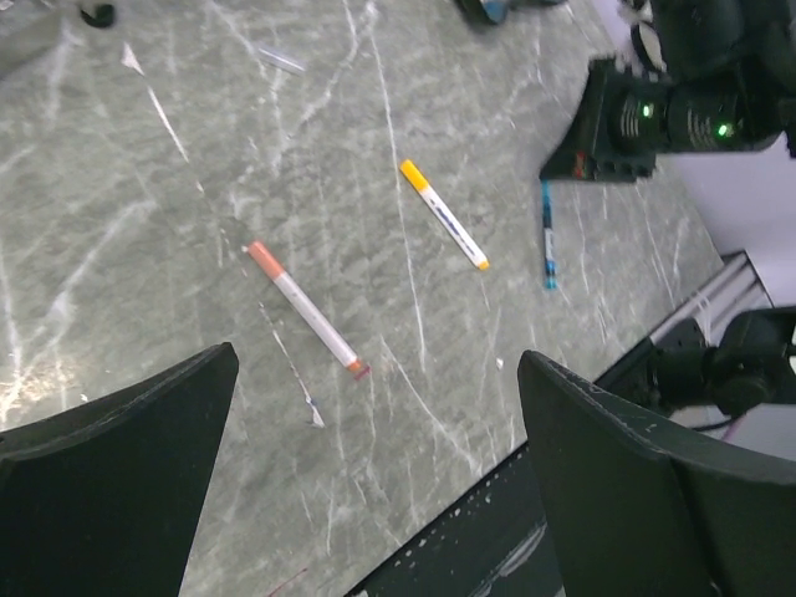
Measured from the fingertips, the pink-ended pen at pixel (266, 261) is 23.5 centimetres away.
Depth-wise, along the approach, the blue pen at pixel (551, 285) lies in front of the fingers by 25.2 centimetres.
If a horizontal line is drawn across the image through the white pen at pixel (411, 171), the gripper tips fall below it.
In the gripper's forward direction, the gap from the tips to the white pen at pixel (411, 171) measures 29.0 centimetres.
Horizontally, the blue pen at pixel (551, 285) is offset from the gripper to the right.
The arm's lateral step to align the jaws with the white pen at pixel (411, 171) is 1.5 centimetres right.
